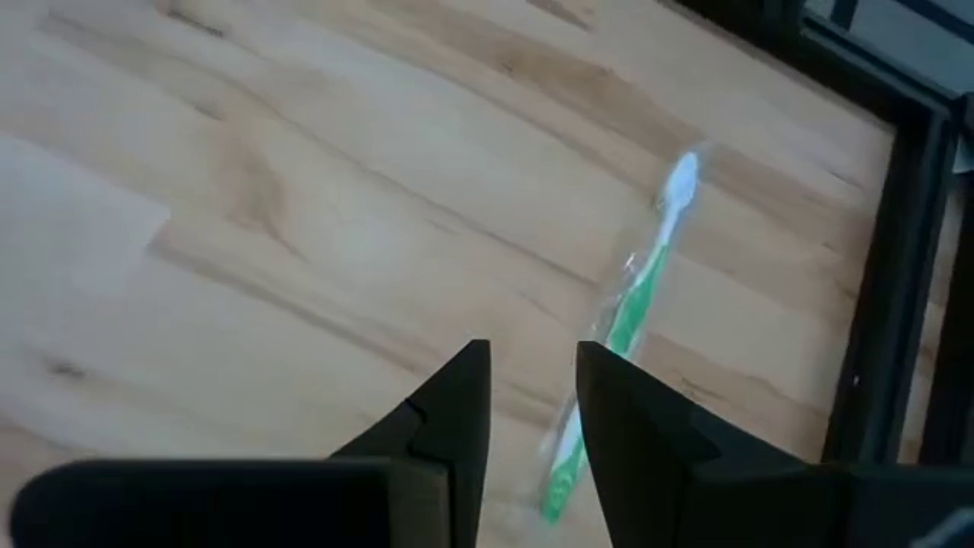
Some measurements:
[request] What is the separation between the fingertips and the loose green-and-white toothbrush at pixel (624, 329)? Reply in plain English.
[reply] Straight-line range from the fingertips to the loose green-and-white toothbrush at pixel (624, 329): 13.7cm.
